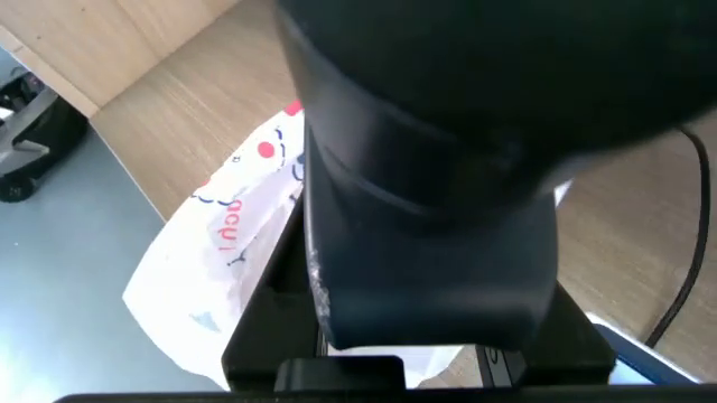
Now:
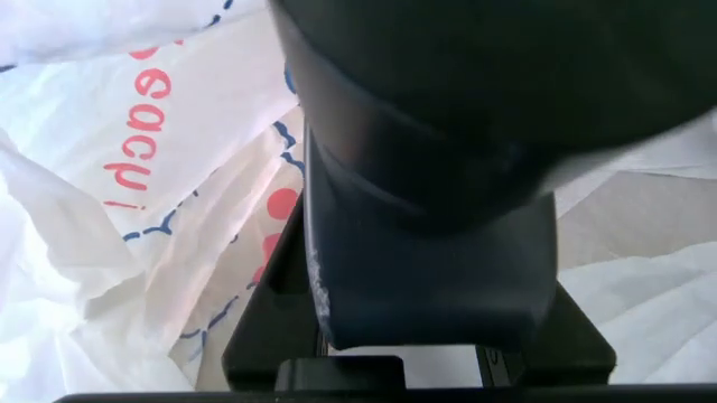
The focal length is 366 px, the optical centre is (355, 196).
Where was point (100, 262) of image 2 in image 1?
[232, 277]
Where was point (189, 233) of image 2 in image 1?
[262, 259]
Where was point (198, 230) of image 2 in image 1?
[266, 256]
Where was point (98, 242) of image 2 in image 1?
[231, 268]
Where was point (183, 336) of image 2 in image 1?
hidden
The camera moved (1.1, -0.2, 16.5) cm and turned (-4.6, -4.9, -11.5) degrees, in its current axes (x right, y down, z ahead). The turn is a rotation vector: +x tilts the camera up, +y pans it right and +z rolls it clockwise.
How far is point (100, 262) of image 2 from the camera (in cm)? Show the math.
Match in image 1: (232, 277)
Lens distortion: small
With the camera's turn undone = (232, 277) rotated by (4.6, 4.9, 11.5) degrees = (257, 223)
Parallax in x = 257 − 100 = 157 px
Pixels from centre = 257 − 355 = -98 px
Depth = (focal length × move right − pixels from centre × move ahead) ÷ parallax = (366 × 1.1 − (-98) × 16.5) ÷ 157 = (402.6 − (-1617)) ÷ 157 = 2019.6 ÷ 157 = 12.9 cm
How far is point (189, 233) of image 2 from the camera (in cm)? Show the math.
Match in image 1: (262, 259)
Lens distortion: small
With the camera's turn undone = (262, 259) rotated by (4.6, 4.9, 11.5) degrees = (288, 212)
Parallax in x = 288 − 189 = 99 px
Pixels from centre = 288 − 355 = -67 px
Depth = (focal length × move right − pixels from centre × move ahead) ÷ parallax = (366 × 1.1 − (-67) × 16.5) ÷ 99 = (402.6 − (-1105.5)) ÷ 99 = 1508.1 ÷ 99 = 15.2 cm
